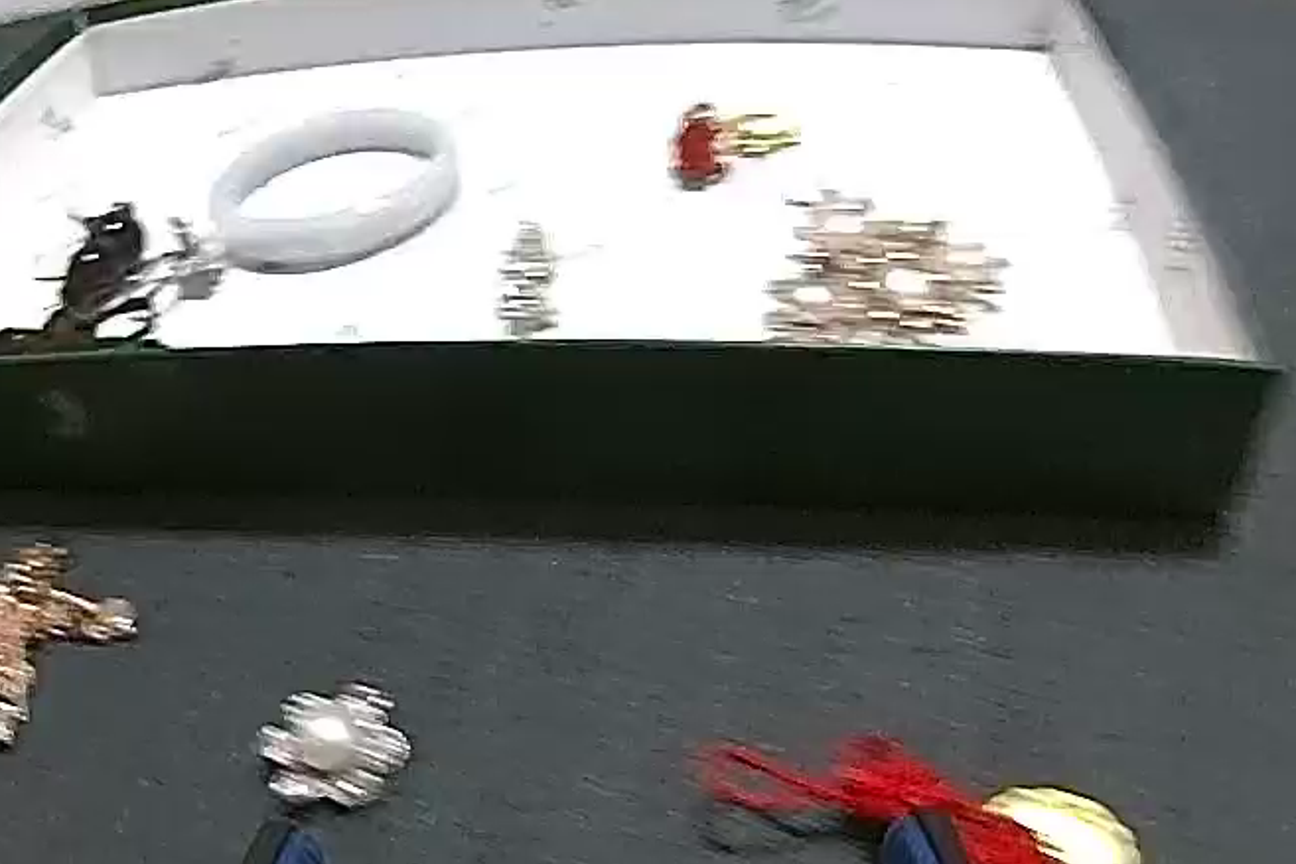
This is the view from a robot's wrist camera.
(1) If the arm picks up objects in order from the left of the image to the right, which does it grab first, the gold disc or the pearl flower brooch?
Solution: the pearl flower brooch
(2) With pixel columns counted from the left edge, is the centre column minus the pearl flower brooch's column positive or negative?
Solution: positive
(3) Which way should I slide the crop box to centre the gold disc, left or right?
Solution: right
